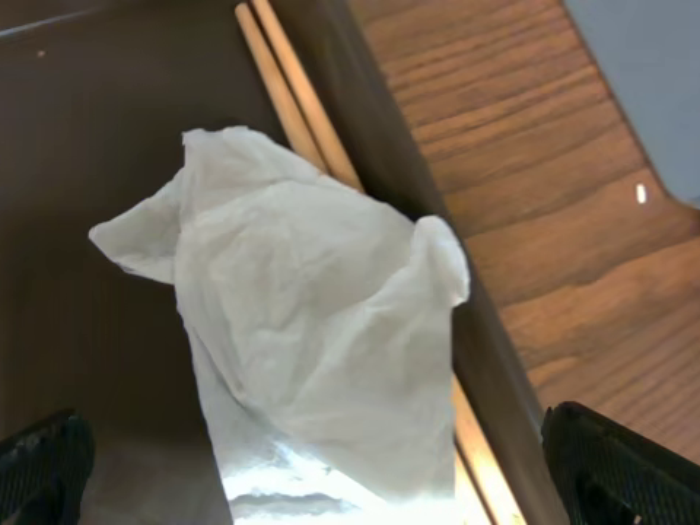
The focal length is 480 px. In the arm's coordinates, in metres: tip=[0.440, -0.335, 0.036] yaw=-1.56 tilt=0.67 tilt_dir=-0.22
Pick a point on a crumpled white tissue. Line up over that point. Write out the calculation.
Crumpled white tissue: pixel (304, 321)
Where the gripper would land: (308, 423)
Gap right in the picture ≈ -0.002 m
Gap up in the picture ≈ 0.023 m
Picture right, in the arm's axes = (cos(yaw), sin(yaw)) = (cos(-1.56), sin(-1.56)) = (0.011, -1.000)
Picture up, in the arm's axes = (-sin(yaw), cos(yaw)) = (1.000, 0.011)
Move = gap right · picture right + gap up · picture up = -0.002 · (0.011, -1.000) + 0.023 · (1.000, 0.011) = (0.023, 0.002) m
Target = tip + move = (0.440, -0.335) + (0.023, 0.002) = (0.463, -0.333) m
Distance to move = √(0.023² + 0.002²) = 0.023 m
Lined up before the move (within 0.02 m)? 0.023 ≥ 0.02, so no
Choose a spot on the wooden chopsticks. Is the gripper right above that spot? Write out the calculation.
Wooden chopsticks: pixel (286, 88)
Where the gripper would land: (308, 423)
Gap right in the picture ≈ -0.006 m
Gap up in the picture ≈ 0.092 m
Picture right, in the arm's axes = (cos(yaw), sin(yaw)) = (cos(-1.56), sin(-1.56)) = (0.011, -1.000)
Picture up, in the arm's axes = (-sin(yaw), cos(yaw)) = (1.000, 0.011)
Move = gap right · picture right + gap up · picture up = -0.006 · (0.011, -1.000) + 0.092 · (1.000, 0.011) = (0.092, 0.007) m
Target = tip + move = (0.440, -0.335) + (0.092, 0.007) = (0.532, -0.328) m
Distance to move = √(0.092² + 0.007²) = 0.092 m
Lined up (within 0.02 m)? 0.092 ≥ 0.02, so no
